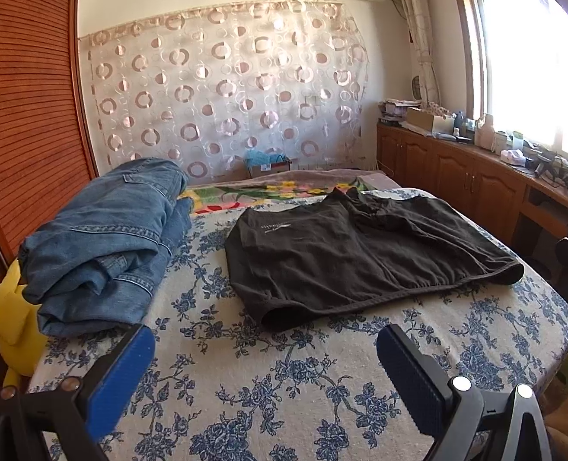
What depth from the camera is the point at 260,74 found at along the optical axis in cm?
180.8

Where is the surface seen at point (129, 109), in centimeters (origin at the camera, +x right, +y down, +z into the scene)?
(-118.6, -98.4, 168.4)

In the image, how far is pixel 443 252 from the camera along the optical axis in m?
0.321

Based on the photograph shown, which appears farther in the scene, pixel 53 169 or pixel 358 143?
pixel 358 143

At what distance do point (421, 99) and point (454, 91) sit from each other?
32.1 centimetres

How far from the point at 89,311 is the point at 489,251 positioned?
52.2 cm

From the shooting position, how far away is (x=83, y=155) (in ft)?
3.097

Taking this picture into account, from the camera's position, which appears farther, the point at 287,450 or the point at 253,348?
the point at 253,348

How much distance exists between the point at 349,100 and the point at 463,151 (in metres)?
1.071

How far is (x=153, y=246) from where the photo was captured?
0.889 feet

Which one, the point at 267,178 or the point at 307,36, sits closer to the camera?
the point at 267,178

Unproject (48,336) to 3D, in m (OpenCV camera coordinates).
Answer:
(-0.252, 0.109, 0.183)

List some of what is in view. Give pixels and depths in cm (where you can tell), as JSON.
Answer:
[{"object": "wooden wardrobe", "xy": [10, 135]}, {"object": "circle-patterned curtain", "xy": [225, 92], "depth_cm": 182.0}, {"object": "bed", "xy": [269, 416], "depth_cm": 16.2}]

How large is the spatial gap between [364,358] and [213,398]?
131mm

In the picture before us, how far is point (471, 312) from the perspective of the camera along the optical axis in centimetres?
23.2

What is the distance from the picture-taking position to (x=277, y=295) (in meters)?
0.272

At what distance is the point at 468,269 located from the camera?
280mm

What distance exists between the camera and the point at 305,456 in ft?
0.431
